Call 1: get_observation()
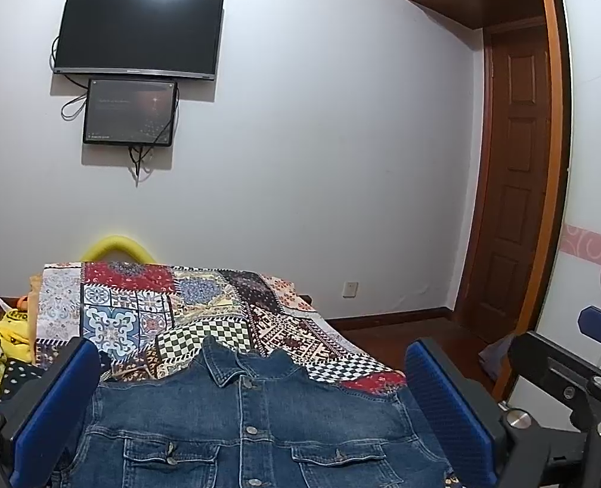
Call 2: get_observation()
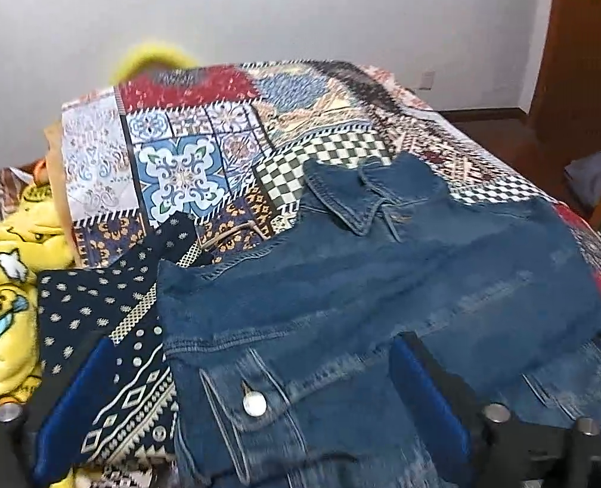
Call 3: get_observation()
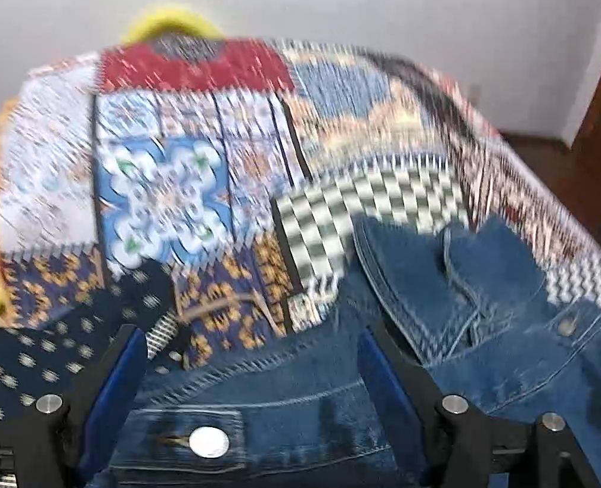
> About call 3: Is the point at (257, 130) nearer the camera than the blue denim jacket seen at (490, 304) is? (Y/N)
N
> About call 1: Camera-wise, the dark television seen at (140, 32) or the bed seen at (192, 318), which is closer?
the bed
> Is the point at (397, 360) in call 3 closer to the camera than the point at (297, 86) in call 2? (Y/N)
Y
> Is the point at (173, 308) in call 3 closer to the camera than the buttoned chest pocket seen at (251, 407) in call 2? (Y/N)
N
